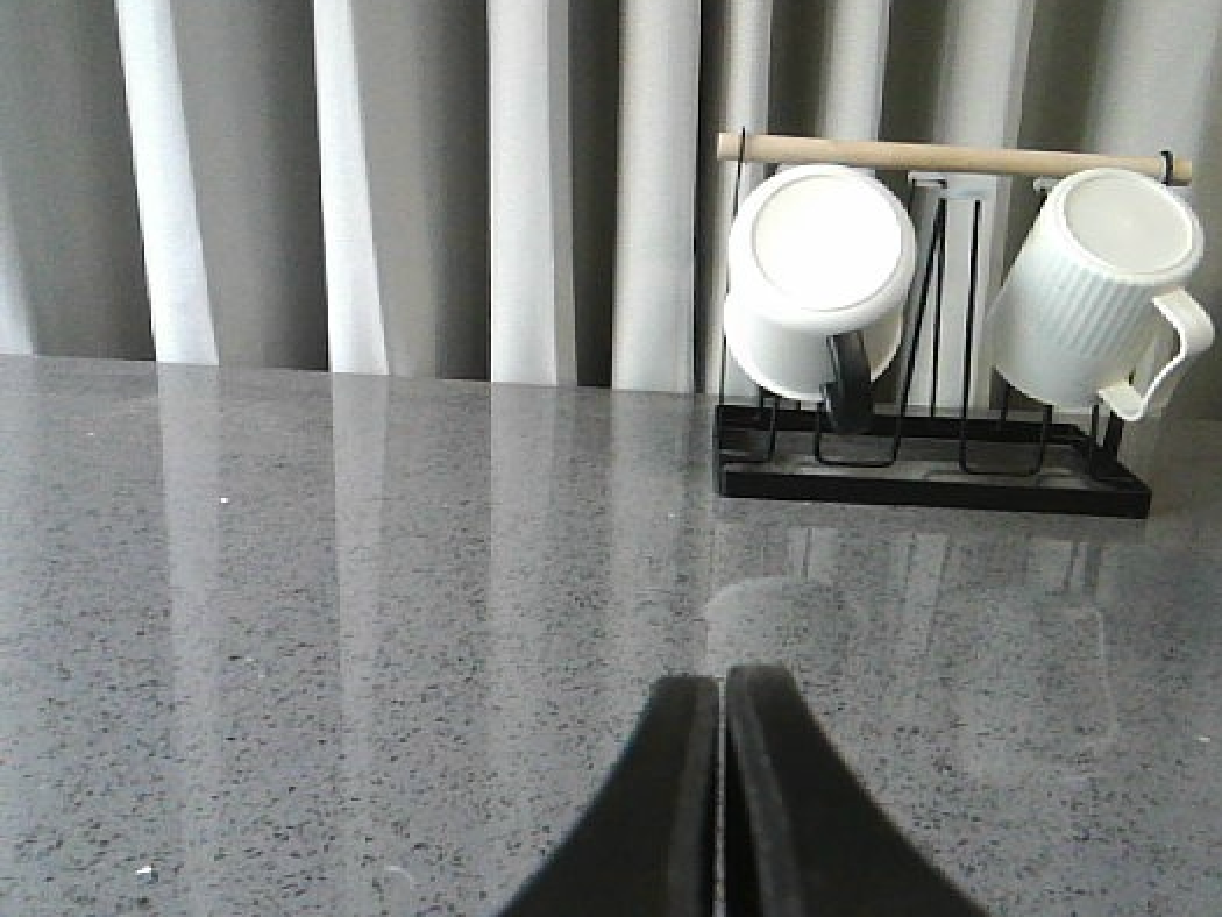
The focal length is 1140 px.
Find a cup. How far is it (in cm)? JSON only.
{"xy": [1109, 254], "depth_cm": 52.5}
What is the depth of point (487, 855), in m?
0.30
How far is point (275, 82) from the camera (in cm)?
73.1
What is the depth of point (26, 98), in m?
0.73
